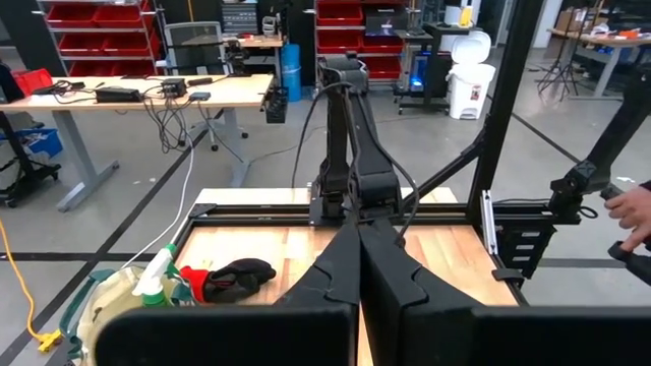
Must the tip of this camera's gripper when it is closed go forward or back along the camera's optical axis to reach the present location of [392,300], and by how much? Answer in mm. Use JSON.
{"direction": "back", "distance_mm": 45}

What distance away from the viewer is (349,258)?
0.259 ft

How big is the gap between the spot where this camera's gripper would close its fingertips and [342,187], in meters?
0.689

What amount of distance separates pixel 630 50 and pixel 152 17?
6.545m

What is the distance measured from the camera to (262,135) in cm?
356.1

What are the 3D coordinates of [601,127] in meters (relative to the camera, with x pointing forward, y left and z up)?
(3.700, -3.107, 0.665)

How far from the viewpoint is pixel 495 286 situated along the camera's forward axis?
2.247 ft

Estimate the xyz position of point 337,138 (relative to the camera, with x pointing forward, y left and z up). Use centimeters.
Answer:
(72.6, -2.0, 10.4)

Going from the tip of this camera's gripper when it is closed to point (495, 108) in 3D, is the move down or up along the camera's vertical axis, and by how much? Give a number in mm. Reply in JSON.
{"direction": "up", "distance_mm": 186}

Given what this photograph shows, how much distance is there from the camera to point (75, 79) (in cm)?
240.2

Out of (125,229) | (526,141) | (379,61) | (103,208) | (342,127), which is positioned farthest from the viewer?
(379,61)

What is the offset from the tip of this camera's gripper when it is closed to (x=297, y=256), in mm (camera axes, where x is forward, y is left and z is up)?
(656, 81, -145)

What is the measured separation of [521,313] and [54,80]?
316.2 centimetres

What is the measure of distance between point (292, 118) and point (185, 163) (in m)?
1.473

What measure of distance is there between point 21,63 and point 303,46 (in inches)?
155.31

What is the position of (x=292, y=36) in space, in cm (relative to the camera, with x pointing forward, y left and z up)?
(446.9, 48.6, 204.4)

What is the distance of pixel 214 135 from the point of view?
335.0 cm

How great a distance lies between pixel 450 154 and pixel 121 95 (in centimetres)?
275.6

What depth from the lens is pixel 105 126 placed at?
3727mm

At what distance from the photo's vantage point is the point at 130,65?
447.8 cm

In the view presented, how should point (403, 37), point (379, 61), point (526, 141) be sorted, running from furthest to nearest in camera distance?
point (379, 61)
point (403, 37)
point (526, 141)

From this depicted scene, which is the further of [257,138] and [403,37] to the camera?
[403,37]

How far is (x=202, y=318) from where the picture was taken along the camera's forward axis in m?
0.036

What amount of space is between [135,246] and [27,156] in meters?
1.370

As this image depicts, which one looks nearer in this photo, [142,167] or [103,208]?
[103,208]

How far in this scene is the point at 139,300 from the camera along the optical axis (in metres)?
0.523

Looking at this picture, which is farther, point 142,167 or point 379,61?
point 379,61
